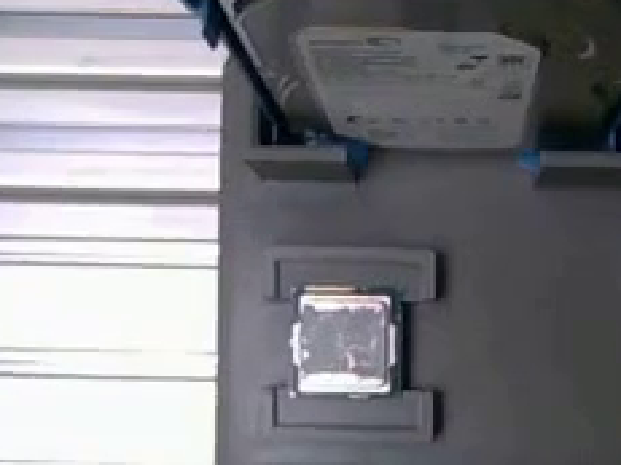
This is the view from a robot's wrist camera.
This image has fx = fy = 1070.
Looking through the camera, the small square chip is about 351 mm away.
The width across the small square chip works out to 35 mm.
